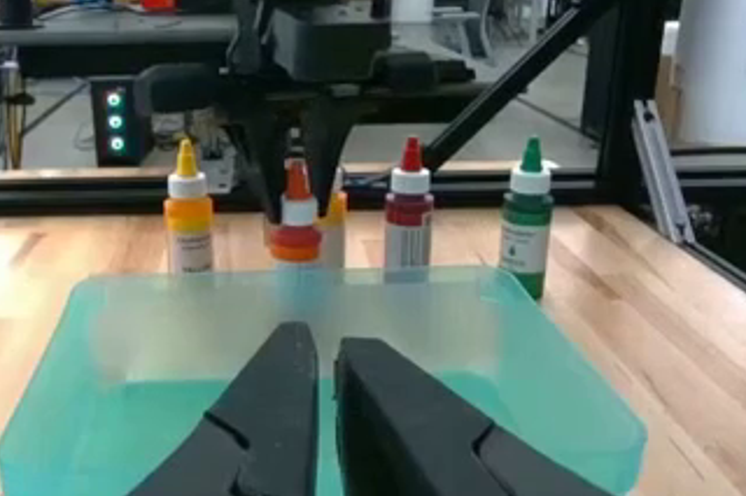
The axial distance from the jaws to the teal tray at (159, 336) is 32.0 centimeters.
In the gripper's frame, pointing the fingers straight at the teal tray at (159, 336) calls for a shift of 7.5 centimeters to the left and 16.7 centimeters down.
